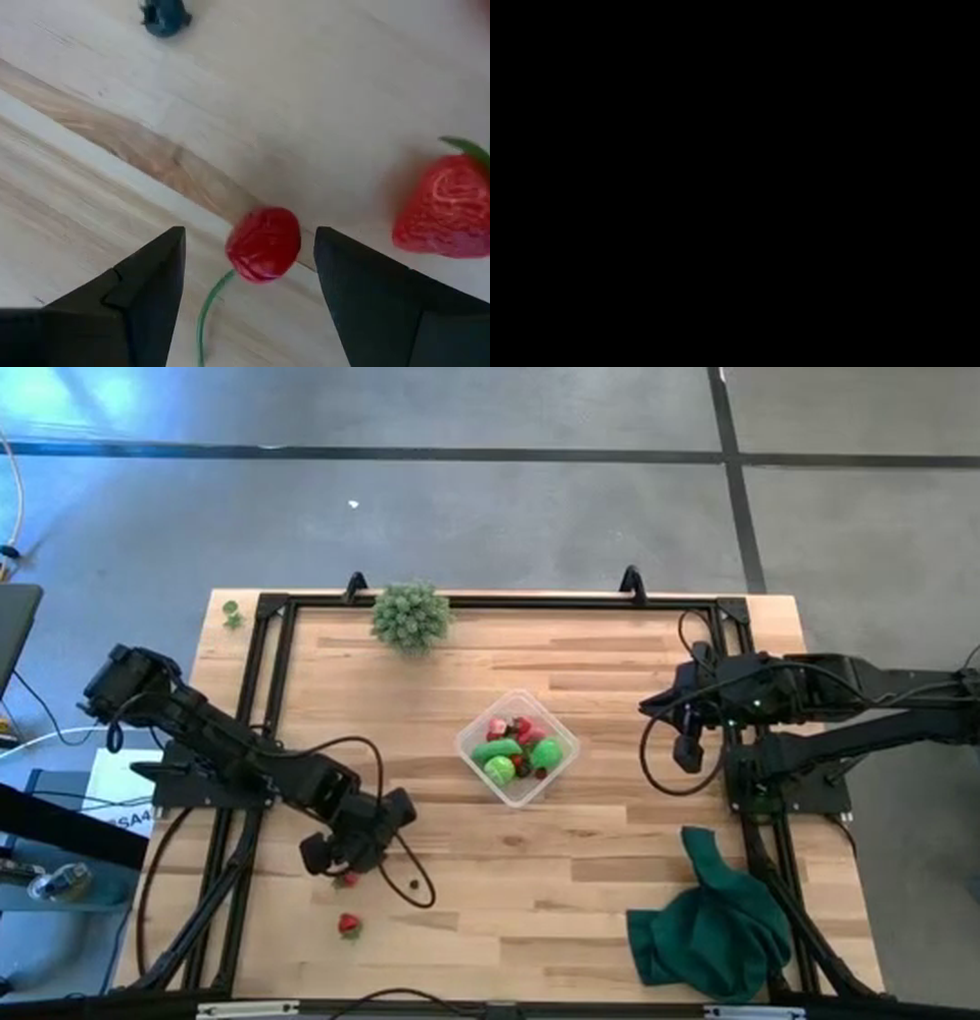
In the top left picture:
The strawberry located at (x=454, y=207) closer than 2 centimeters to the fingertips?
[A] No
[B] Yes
[A]

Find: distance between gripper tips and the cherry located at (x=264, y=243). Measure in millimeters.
7 millimeters

